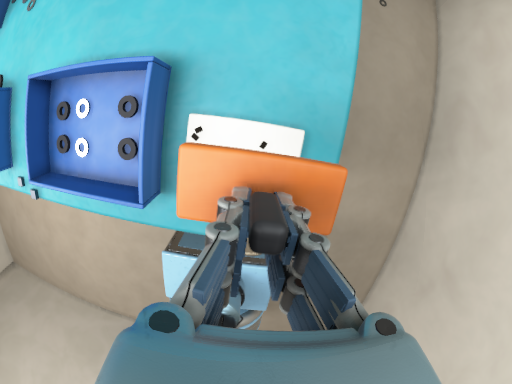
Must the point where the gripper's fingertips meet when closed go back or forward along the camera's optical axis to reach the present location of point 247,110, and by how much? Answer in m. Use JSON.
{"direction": "forward", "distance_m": 0.232}

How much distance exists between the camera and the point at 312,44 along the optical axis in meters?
0.336

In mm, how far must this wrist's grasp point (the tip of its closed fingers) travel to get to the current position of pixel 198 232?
345

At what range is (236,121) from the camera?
0.378m

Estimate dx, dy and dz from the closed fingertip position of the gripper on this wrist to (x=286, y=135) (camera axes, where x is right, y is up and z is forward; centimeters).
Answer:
(5.5, 13.1, 24.2)

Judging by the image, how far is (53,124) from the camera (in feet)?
1.156

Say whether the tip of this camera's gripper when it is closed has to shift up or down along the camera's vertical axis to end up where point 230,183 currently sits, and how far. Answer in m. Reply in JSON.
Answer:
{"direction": "up", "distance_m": 0.033}

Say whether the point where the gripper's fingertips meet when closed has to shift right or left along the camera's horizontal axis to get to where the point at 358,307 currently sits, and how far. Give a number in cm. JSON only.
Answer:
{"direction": "right", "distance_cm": 3.5}

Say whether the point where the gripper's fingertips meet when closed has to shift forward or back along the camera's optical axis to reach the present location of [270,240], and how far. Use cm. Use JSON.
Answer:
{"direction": "back", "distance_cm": 5.0}

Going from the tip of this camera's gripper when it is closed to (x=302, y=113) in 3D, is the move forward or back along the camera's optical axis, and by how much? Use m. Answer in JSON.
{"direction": "forward", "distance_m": 0.236}

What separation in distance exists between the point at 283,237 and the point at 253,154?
0.239ft

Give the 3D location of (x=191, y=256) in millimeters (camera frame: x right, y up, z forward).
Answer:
(-213, -213, 674)

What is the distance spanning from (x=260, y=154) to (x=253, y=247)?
0.075 meters

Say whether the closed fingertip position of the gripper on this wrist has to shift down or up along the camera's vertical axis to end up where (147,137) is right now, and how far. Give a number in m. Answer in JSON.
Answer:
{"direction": "up", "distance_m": 0.116}

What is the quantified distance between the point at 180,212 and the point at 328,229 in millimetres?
121

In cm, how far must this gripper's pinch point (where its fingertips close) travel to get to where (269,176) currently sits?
4.0

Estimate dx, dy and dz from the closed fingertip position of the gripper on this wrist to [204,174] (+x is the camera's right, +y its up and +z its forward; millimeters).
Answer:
(-39, 39, 7)

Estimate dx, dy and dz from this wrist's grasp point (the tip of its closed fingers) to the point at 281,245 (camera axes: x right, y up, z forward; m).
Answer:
(0.010, 0.002, -0.048)

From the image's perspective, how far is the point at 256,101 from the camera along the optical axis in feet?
1.226

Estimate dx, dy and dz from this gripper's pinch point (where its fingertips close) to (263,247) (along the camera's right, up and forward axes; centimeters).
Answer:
(0.2, 0.1, -4.8)
